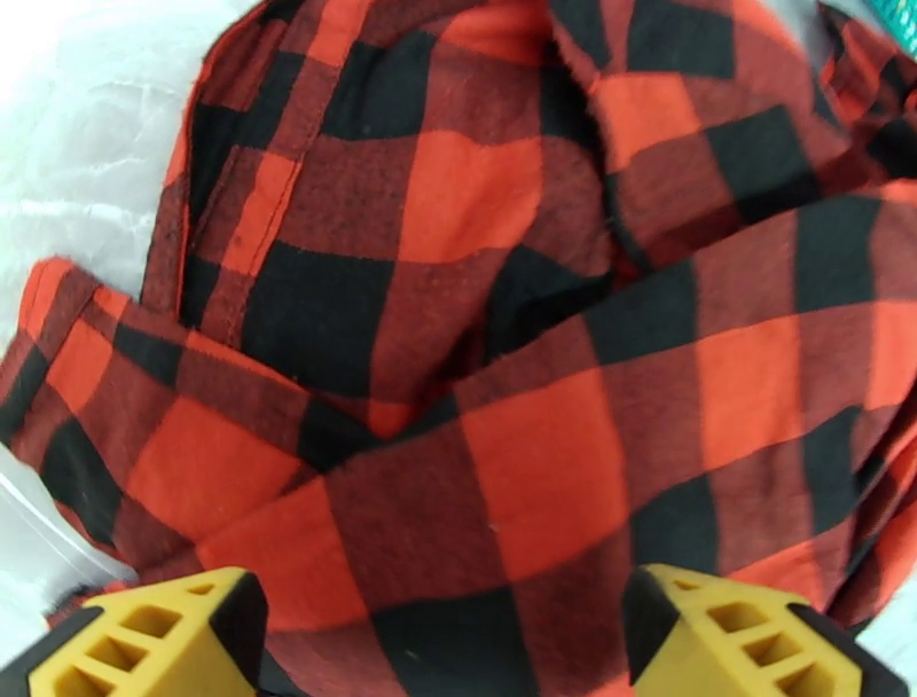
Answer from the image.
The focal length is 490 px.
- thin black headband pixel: not in this picture
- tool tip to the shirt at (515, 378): 5.9 cm
